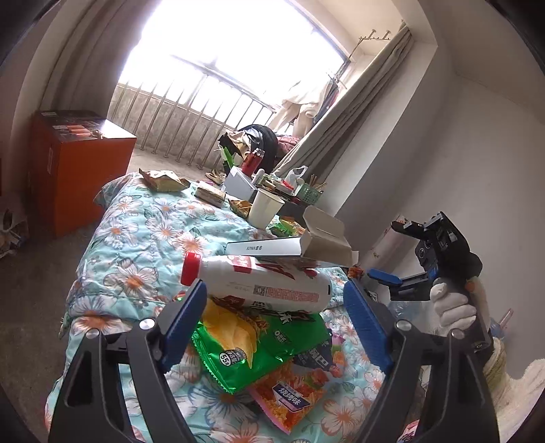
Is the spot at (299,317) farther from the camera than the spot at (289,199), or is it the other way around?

The spot at (289,199) is farther.

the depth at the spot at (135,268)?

Around 0.7 feet.

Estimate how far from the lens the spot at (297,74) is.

Around 6.5 feet.

